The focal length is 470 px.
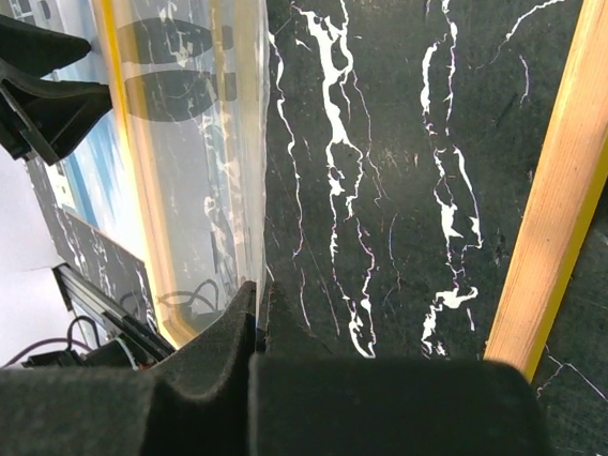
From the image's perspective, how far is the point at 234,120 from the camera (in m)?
0.287

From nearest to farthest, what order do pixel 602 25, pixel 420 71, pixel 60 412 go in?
pixel 60 412
pixel 602 25
pixel 420 71

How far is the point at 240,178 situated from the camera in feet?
1.007

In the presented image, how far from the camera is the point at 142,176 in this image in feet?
1.308

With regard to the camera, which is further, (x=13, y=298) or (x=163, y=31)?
(x=13, y=298)

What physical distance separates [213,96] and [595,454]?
27.1cm

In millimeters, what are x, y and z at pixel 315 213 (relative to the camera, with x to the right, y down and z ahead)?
(6, -8, 266)

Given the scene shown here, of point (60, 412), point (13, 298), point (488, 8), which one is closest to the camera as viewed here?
point (60, 412)

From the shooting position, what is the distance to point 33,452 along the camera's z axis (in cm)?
2.8

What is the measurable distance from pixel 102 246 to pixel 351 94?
0.483m

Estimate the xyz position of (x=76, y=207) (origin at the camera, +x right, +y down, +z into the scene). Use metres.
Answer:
(-0.298, -0.027, 0.594)

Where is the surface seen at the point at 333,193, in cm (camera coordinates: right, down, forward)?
(1.5, -1.8, 25.0)

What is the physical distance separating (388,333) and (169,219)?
9.21 inches

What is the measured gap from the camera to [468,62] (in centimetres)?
17.4

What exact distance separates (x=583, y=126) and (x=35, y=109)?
32.8 cm

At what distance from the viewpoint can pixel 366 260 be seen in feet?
0.821

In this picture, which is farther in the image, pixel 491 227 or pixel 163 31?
pixel 163 31

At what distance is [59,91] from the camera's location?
322 mm

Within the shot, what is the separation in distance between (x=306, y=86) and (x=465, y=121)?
8.7cm

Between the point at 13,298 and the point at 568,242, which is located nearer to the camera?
the point at 568,242

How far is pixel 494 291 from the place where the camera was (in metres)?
0.201

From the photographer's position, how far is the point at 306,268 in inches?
11.47

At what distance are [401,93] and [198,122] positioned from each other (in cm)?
16.7
